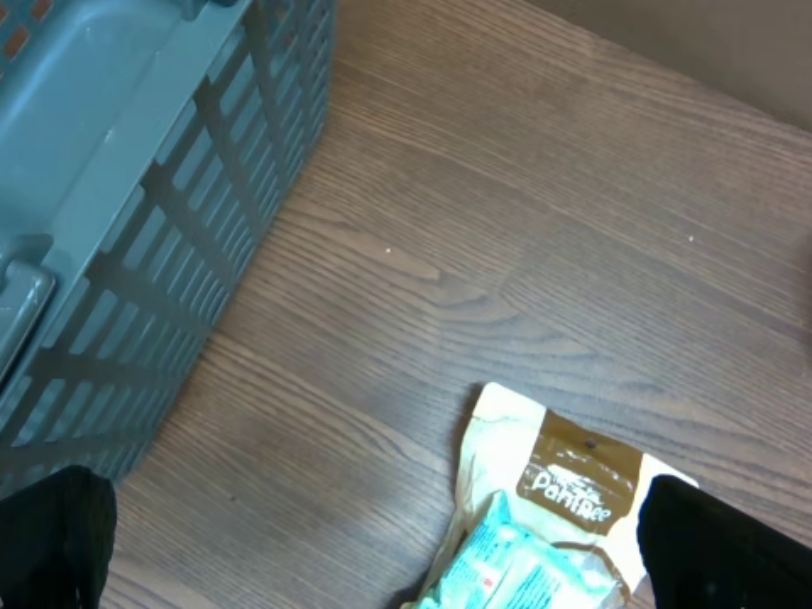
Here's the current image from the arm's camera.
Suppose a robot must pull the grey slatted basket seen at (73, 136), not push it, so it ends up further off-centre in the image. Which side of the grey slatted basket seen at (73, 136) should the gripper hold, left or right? left
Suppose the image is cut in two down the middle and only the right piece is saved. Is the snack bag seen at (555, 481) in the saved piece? yes
